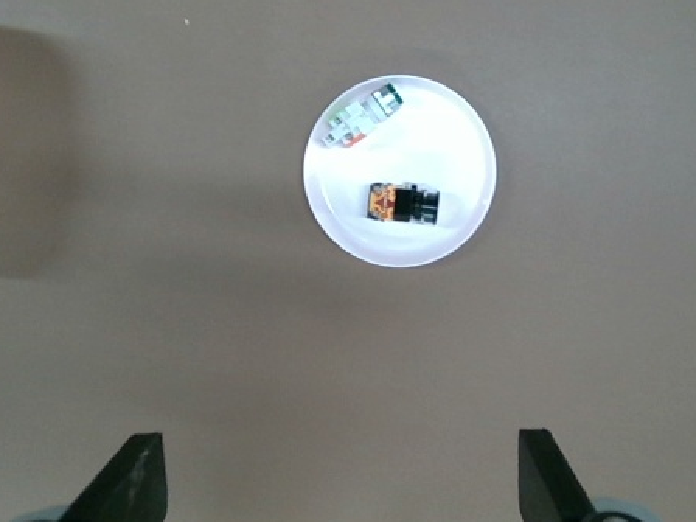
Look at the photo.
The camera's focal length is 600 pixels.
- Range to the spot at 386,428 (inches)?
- 25 in
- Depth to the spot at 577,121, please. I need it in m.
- 0.56 m
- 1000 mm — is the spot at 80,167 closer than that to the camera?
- Yes
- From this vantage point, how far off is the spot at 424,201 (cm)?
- 57 cm
